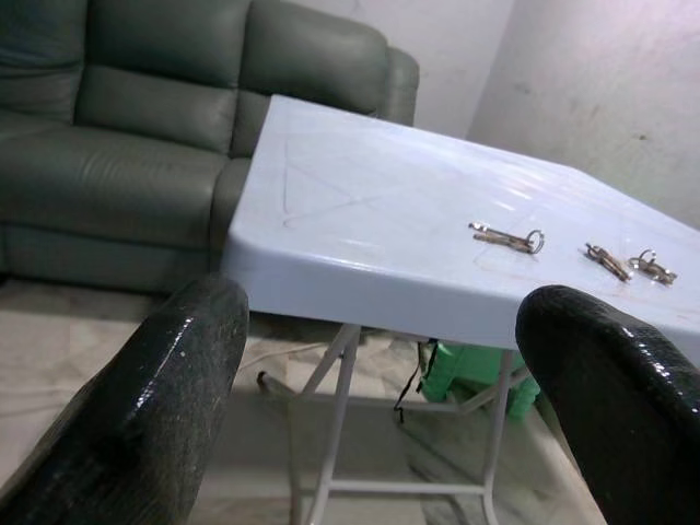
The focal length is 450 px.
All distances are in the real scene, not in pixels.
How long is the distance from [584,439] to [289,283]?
210mm

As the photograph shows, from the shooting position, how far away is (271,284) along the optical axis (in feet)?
0.89

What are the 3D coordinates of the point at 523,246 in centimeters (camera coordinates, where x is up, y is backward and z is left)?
(1.3, -40.3, -14.9)

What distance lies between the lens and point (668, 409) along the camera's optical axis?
60 millimetres

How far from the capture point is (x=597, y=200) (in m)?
0.74

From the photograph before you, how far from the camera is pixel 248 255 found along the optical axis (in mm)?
270

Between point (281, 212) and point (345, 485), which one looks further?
point (345, 485)

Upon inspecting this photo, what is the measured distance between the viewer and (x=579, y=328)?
8.1 centimetres

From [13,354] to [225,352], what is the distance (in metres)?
1.24

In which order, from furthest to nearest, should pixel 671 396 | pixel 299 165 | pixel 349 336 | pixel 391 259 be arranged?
1. pixel 349 336
2. pixel 299 165
3. pixel 391 259
4. pixel 671 396

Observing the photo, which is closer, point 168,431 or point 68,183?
point 168,431

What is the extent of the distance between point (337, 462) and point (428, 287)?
2.753ft

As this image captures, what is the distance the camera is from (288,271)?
269 millimetres

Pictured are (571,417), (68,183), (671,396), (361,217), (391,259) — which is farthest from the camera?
(68,183)

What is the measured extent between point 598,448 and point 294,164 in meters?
0.42

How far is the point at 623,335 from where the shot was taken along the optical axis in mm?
73

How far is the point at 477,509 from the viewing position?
1.00 metres

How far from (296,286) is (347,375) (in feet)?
1.79

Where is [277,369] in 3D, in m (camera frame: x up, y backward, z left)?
(-0.296, -1.225, 0.219)

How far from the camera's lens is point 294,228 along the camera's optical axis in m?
0.31

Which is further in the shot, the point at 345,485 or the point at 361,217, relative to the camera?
the point at 345,485

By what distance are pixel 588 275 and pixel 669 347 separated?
1.149 ft

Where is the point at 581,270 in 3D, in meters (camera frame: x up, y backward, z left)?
(-0.008, -0.390, -0.195)
